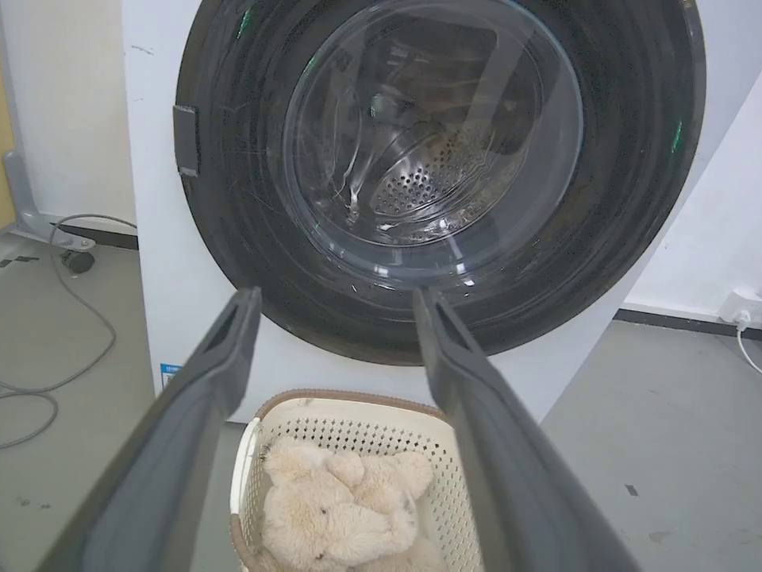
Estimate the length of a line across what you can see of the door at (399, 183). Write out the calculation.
True size ~ 49.5 cm
Edge pixels: (182, 183), (683, 183)
Size in the image = 683 - 182 = 501 px
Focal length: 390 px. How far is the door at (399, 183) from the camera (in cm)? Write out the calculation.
Depth = focal length * true size / size in the image = 390 * 49.5 / 501 = 38.5 cm
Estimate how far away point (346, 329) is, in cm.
48.6
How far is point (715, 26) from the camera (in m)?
0.339
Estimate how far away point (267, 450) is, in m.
0.490
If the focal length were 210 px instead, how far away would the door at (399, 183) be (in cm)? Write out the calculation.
Depth = focal length * true size / size in the image = 210 * 49.5 / 501 = 20.7 cm
